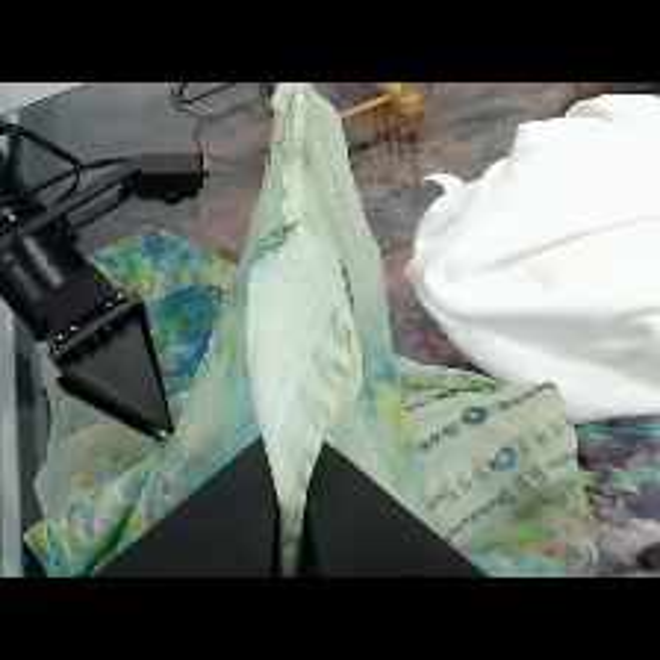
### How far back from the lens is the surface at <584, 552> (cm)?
40.6

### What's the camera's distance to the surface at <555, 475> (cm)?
42.0

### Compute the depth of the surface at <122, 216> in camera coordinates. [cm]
77.5

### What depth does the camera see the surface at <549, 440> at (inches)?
16.8

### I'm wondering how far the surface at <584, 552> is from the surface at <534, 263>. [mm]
200

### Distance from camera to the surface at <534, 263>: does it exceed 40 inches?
No.

